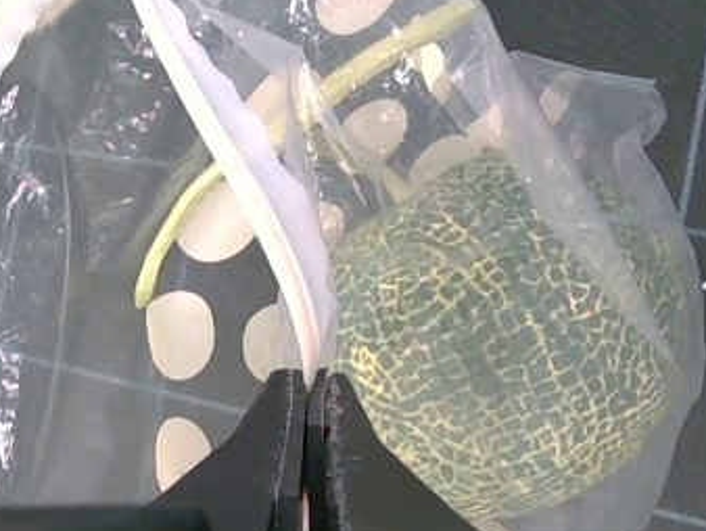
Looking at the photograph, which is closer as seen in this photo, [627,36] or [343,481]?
[343,481]

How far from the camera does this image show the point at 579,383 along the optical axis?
0.19 m

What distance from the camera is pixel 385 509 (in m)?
0.09

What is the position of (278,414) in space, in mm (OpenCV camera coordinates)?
(-11, 21, 116)

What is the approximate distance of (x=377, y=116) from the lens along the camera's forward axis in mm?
179

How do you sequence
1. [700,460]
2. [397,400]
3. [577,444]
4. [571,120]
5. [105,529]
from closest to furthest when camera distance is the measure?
1. [105,529]
2. [397,400]
3. [577,444]
4. [700,460]
5. [571,120]

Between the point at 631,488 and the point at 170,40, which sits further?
the point at 631,488

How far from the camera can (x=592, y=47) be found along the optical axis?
0.34 metres

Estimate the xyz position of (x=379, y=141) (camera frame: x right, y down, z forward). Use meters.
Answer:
(0.005, -0.027, 0.177)

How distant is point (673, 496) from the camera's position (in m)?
0.31

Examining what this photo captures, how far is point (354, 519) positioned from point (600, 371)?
0.13 metres

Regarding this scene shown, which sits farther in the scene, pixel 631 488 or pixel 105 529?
pixel 631 488

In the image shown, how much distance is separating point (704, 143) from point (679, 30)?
1.83 inches

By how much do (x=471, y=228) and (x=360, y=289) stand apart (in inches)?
1.39

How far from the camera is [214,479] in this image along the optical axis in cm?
9.1

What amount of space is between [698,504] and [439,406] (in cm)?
19.5

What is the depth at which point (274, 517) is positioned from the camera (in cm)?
8.1

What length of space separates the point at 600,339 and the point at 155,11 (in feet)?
0.44

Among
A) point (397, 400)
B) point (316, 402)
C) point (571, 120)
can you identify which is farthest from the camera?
point (571, 120)

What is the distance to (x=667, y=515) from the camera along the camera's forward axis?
31.4 cm

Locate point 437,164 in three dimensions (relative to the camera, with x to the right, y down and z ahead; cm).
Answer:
(1.9, -2.3, 18.7)

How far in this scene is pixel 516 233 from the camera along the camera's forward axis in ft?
0.62

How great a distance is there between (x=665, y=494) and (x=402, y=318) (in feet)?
0.66
